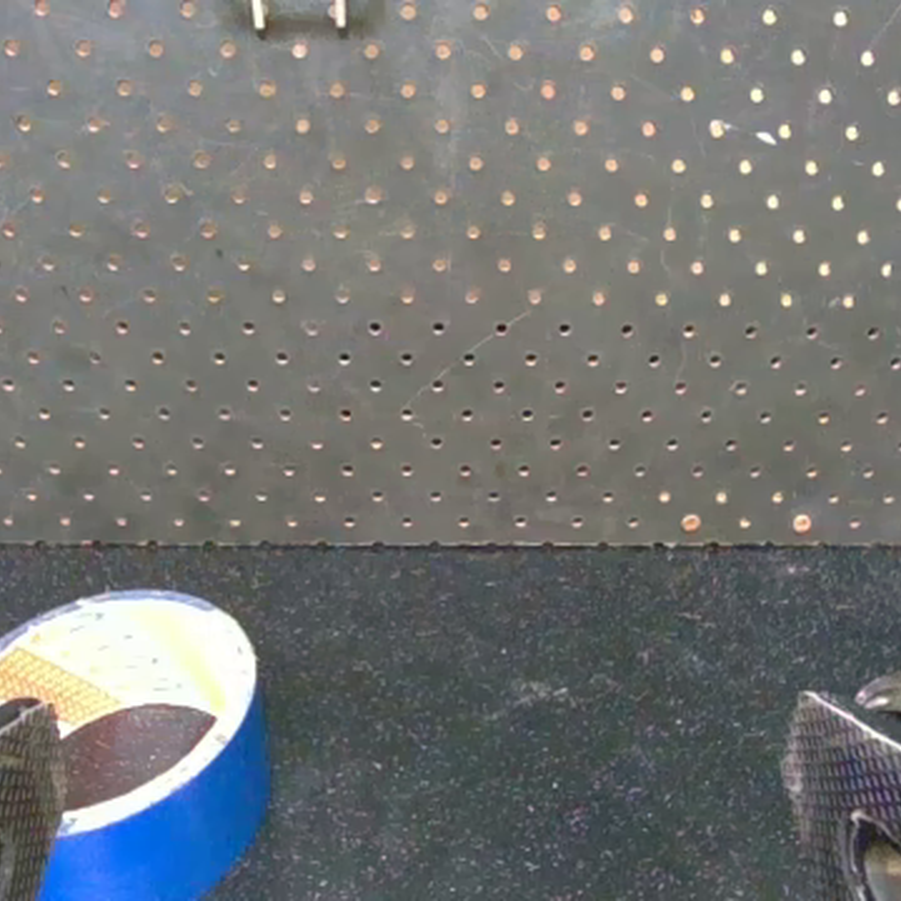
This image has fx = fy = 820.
The tape roll located at <138, 661> is positioned to the gripper's left.
The side offset from the fingertips to the dark perforated pegboard located at <476, 271> works out to 15 mm to the right.
